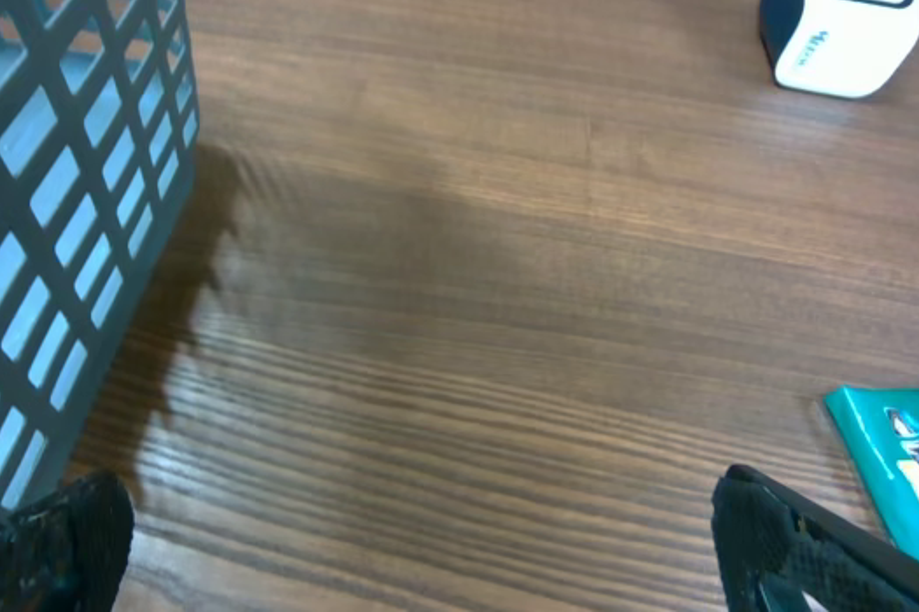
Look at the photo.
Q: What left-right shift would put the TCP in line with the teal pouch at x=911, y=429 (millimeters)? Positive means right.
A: 243
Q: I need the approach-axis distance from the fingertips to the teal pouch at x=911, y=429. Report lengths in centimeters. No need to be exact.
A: 15
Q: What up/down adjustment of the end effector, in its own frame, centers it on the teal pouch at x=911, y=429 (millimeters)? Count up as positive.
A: -110
